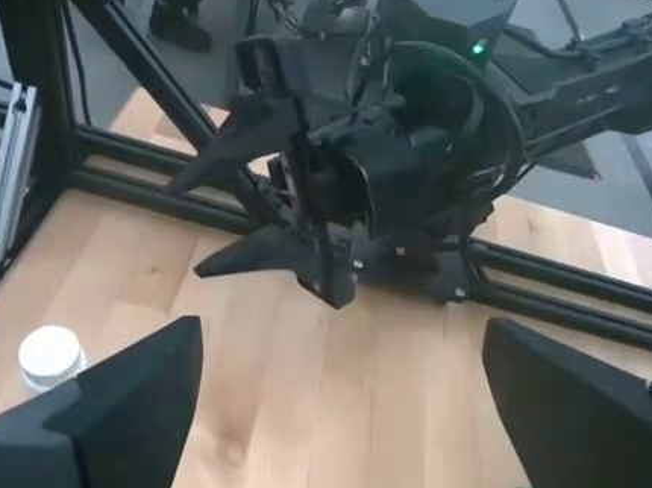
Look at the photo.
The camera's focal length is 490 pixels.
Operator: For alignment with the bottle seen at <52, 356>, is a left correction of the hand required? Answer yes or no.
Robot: Yes
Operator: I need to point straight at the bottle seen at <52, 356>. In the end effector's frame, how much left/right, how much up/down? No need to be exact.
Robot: The sideways and vertical offset from the gripper's axis to the bottle seen at <52, 356> is 7 in to the left and 4 in down.
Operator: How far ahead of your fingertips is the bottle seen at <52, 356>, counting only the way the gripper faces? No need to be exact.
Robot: Projected onto the approach axis, the distance from the fingertips to the bottle seen at <52, 356> comes to 7 in.
